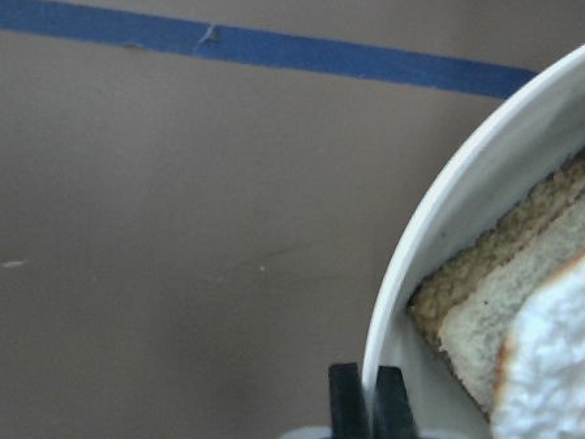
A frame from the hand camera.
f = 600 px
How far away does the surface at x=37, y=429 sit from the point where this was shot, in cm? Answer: 20.3 cm
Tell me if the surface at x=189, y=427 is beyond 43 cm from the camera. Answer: no
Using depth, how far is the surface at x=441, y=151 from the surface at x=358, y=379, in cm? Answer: 7.8 cm
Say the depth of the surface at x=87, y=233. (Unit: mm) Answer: 188 mm
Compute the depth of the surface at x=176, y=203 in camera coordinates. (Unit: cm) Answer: 18.7 cm
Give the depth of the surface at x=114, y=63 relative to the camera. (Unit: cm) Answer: 17.6 cm
